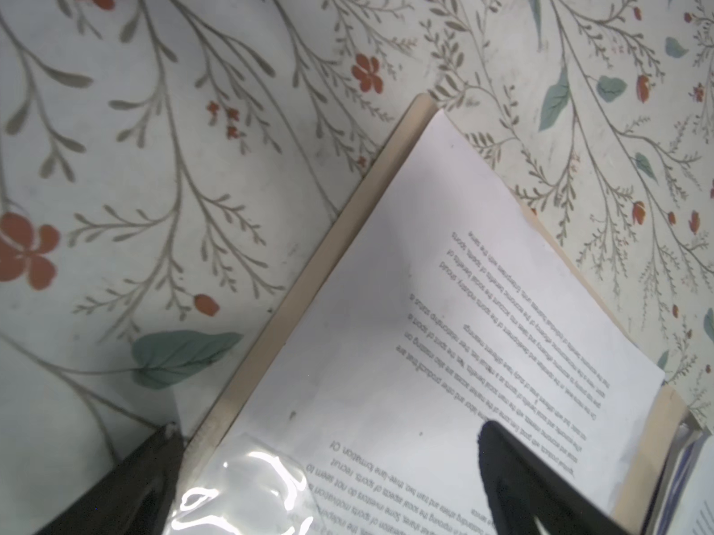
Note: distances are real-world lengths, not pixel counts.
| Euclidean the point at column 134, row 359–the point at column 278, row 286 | 4.9 cm. |
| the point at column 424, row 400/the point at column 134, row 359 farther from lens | The point at column 424, row 400. |
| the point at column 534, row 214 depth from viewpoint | 16.8 cm. |
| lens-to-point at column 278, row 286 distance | 10.7 cm. |
